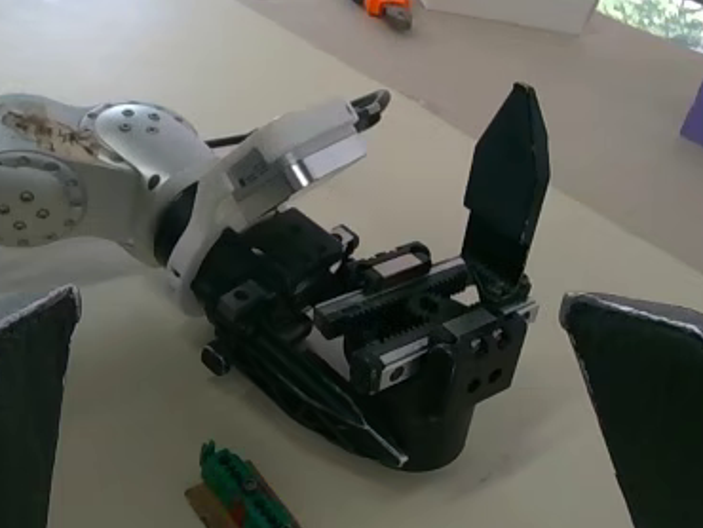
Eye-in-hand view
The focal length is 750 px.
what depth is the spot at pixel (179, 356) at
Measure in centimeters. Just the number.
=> 31.0
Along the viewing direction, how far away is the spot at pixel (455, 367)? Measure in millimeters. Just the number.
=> 253
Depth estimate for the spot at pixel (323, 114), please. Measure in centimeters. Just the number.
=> 26.6
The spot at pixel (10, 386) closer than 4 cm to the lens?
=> no
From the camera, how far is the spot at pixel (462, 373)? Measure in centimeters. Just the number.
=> 25.7
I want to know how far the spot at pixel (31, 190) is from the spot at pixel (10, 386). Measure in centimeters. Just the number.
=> 23.7
